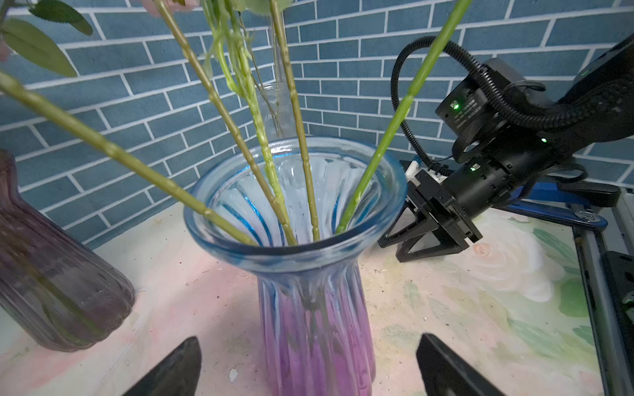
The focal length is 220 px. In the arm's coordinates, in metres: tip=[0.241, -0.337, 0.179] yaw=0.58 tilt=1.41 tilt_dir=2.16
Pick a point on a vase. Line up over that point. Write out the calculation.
Vase: at (67, 296)
Where the gripper would land: (310, 337)
Offset right in the picture ≈ -0.293 m
Offset up in the picture ≈ 0.109 m
Picture right, in the arm's axes = (cos(yaw), sin(yaw)) = (cos(0.58), sin(0.58)) = (0.836, 0.548)
Picture up, in the arm's axes = (-sin(yaw), cos(yaw)) = (-0.548, 0.836)
Move = offset right * picture right + offset up * picture up = -0.293 * (0.836, 0.548) + 0.109 * (-0.548, 0.836) = (-0.305, -0.069) m
Goal = tip + move = (0.241, -0.337) + (-0.305, -0.069) = (-0.064, -0.406) m
Length of the move = sqrt((-0.305)^2 + (-0.069)^2) = 0.313 m
Lined up before the move (within 0.02 m)? 0.313 >= 0.02, so no
